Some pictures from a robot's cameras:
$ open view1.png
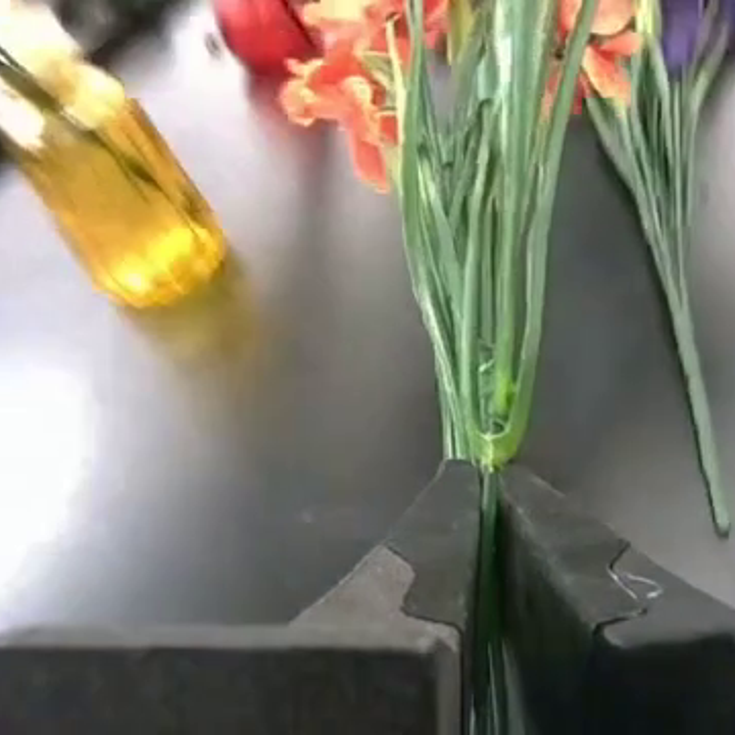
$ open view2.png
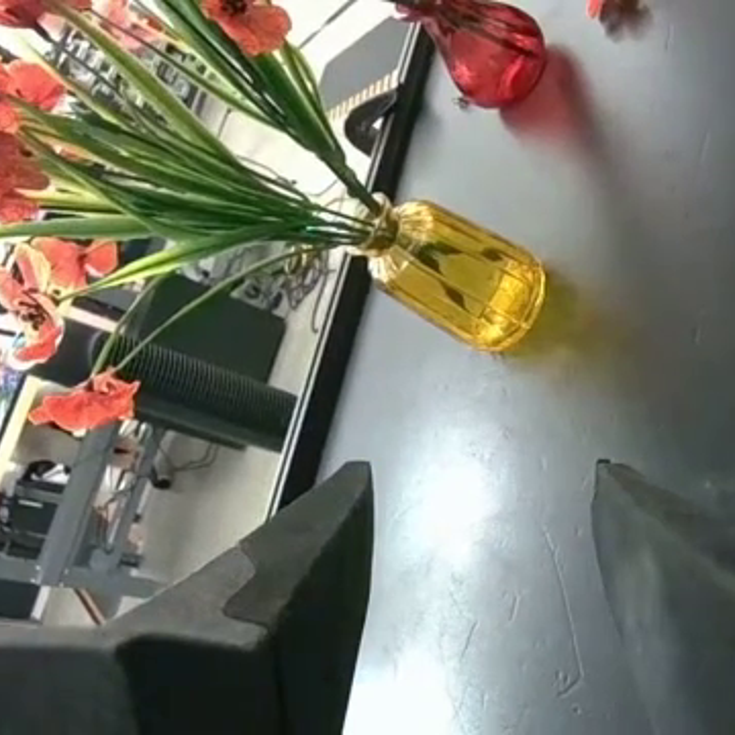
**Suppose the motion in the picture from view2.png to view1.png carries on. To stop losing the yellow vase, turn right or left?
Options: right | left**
left

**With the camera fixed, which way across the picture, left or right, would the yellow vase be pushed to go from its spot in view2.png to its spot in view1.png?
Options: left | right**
left

